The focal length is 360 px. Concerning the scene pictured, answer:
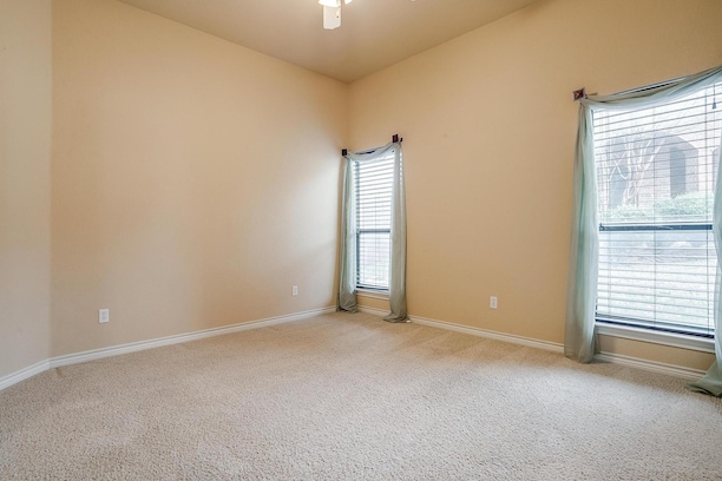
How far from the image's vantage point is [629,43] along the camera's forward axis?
8.97 feet

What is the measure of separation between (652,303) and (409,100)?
3008 mm

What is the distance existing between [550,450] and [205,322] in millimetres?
3101

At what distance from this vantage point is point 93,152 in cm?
294

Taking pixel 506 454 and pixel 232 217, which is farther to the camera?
pixel 232 217

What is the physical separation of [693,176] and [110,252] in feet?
14.6

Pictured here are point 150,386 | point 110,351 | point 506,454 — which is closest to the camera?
point 506,454

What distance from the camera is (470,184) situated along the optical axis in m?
3.68

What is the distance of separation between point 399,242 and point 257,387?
7.71 feet

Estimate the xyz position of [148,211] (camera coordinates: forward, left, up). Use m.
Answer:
(3.23, 1.90, 0.26)

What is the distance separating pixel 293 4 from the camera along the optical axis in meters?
3.17

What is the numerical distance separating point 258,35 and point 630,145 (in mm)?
3472

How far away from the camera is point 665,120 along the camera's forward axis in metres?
2.63

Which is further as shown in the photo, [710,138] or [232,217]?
[232,217]

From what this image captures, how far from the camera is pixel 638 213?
2.74 m

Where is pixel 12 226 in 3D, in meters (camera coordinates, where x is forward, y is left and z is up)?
(2.43, 2.36, 0.09)

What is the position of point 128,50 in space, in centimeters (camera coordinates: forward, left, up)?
(312, 201, 165)

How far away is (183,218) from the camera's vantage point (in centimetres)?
345

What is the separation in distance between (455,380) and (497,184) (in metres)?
1.88

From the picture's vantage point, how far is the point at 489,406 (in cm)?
216

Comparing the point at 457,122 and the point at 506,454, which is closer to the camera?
the point at 506,454

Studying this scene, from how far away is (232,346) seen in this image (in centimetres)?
335

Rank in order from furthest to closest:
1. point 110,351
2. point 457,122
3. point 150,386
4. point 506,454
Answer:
point 457,122, point 110,351, point 150,386, point 506,454
